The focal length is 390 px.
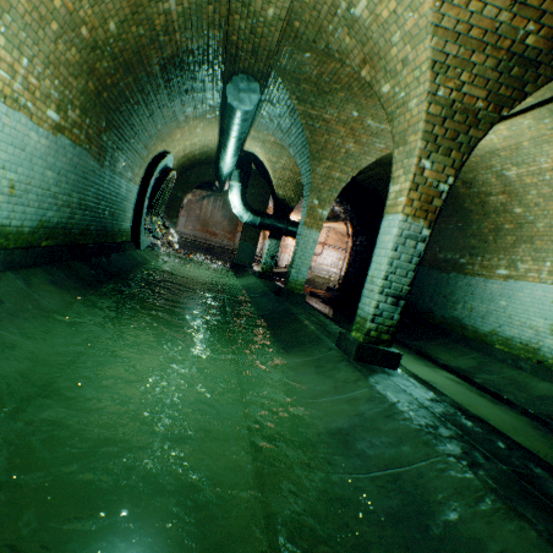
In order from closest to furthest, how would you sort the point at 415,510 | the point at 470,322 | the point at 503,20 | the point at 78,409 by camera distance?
1. the point at 415,510
2. the point at 78,409
3. the point at 503,20
4. the point at 470,322

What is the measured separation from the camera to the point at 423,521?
222 cm

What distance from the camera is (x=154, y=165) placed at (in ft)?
38.8

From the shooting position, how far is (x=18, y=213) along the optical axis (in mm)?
4791

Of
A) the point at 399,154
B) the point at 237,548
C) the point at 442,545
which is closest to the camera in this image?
the point at 237,548

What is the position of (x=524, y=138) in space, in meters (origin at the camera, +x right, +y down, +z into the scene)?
(4.55, -2.52, 7.87)

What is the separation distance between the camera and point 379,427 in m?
3.27

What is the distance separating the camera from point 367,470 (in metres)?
2.72

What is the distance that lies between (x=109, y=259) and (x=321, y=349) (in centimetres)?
570

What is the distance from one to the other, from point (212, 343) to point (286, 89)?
213 inches

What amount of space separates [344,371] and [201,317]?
11.6 ft

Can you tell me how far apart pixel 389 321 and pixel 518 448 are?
6.30 feet

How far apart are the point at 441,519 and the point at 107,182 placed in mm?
8284

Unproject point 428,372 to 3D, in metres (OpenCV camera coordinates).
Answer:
(3.05, 1.98, 8.12)

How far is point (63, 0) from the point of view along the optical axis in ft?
14.1

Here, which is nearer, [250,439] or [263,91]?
[250,439]

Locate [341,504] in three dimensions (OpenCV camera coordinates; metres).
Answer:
(0.39, 1.38, 2.33)

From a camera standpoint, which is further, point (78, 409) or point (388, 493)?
point (78, 409)

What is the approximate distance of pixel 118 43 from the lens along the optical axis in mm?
5833

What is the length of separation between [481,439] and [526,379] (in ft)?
19.6

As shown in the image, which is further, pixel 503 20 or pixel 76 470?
pixel 503 20

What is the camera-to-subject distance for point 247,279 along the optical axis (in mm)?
14506

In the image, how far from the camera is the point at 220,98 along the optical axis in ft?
32.5
